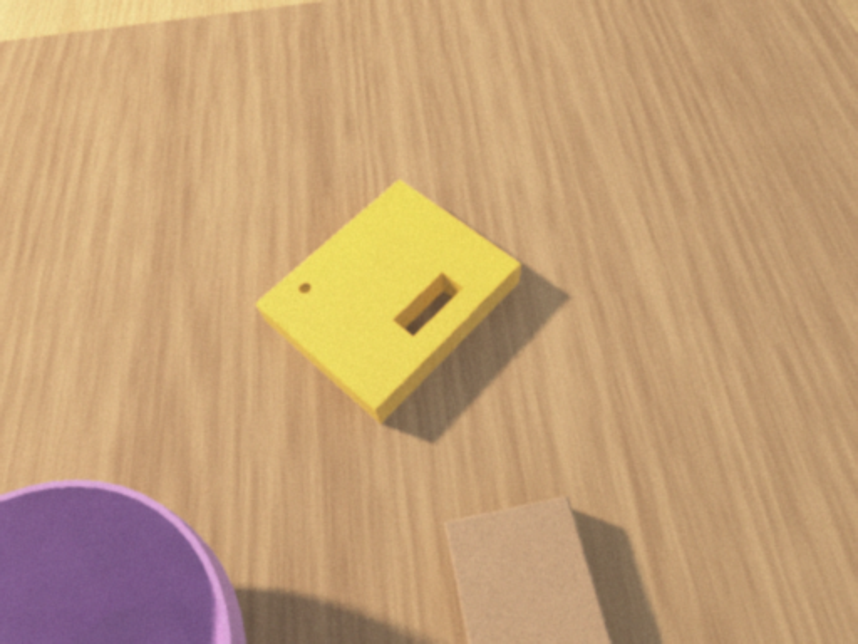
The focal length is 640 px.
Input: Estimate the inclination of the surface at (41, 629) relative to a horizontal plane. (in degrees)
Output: 43
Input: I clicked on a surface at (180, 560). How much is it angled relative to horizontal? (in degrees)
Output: 55
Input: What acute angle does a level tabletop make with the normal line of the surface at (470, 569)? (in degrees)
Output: 90
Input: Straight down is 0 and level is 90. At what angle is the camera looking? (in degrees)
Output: 28
